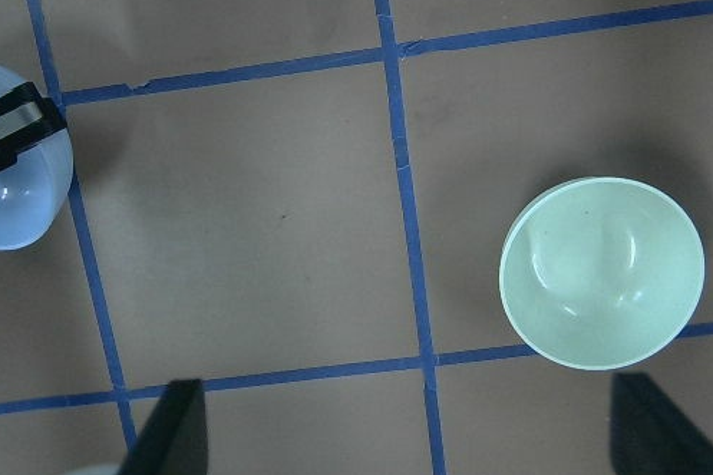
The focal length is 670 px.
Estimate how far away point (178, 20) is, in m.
0.472
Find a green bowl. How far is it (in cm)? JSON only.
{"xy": [601, 273], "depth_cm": 49.1}
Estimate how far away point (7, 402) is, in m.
0.539
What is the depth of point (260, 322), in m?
0.517
